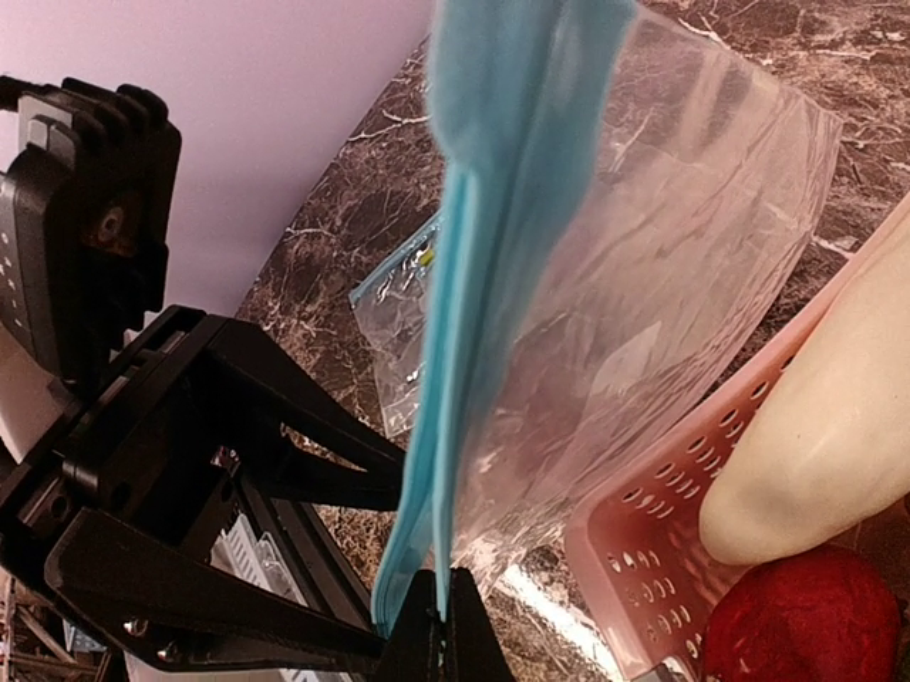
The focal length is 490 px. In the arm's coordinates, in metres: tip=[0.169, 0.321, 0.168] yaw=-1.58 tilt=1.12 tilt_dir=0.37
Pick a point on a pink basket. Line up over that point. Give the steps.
Pink basket: pixel (651, 586)
Spot straight below the gripper: (583, 588)
Error right in the picture ≈ 0.014 m
Error up in the picture ≈ -0.002 m
Picture right, in the arm's axes = (cos(yaw), sin(yaw)) = (cos(-1.58), sin(-1.58)) = (-0.009, -1.000)
Picture up, in the arm's axes = (-sin(yaw), cos(yaw)) = (1.000, -0.009)
Move = error right · picture right + error up · picture up = 0.014 · (-0.009, -1.000) + (-0.002) · (1.000, -0.009) = (-0.002, -0.014) m
New position = tip + move = (0.169, 0.321) + (-0.002, -0.014) = (0.167, 0.307) m
Distance to move = √((-0.002)² + (-0.014)²) = 0.014 m
Lined up to begin with (within 0.02 m)? 0.014 < 0.02, so yes
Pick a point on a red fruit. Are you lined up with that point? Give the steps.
Red fruit: pixel (814, 617)
Spot straight below the gripper: (583, 588)
Error right in the picture ≈ 0.073 m
Error up in the picture ≈ -0.022 m
Picture right, in the arm's axes = (cos(yaw), sin(yaw)) = (cos(-1.58), sin(-1.58)) = (-0.009, -1.000)
Picture up, in the arm's axes = (-sin(yaw), cos(yaw)) = (1.000, -0.009)
Move = error right · picture right + error up · picture up = 0.073 · (-0.009, -1.000) + (-0.022) · (1.000, -0.009) = (-0.023, -0.073) m
New position = tip + move = (0.169, 0.321) + (-0.023, -0.073) = (0.146, 0.248) m
Distance to move = √((-0.023)² + (-0.073)²) = 0.077 m
Lined up (within 0.02 m)? 0.077 ≥ 0.02, so no
